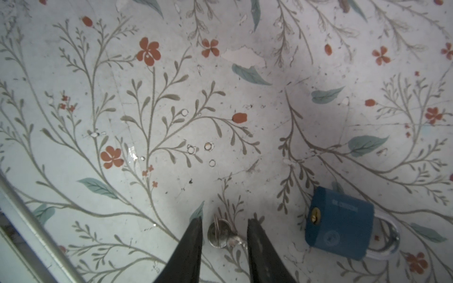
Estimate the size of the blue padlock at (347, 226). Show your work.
Real size ≈ 6.4 cm
Edge pixels: (308, 214), (399, 242)
Size in pixels = sqrt((399 - 308)^2 + (242 - 214)^2) = 95 px
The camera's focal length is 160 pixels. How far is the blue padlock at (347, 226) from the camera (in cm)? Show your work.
Distance = focal length * real size / size in pixels = 160 * 6.4 / 95 = 10.8 cm
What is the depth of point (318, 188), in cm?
11.3
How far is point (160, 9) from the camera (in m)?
0.120
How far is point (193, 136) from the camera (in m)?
0.117
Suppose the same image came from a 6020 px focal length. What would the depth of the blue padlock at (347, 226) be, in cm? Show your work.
Distance = focal length * real size / size in pixels = 6020 * 6.4 / 95 = 405.6 cm
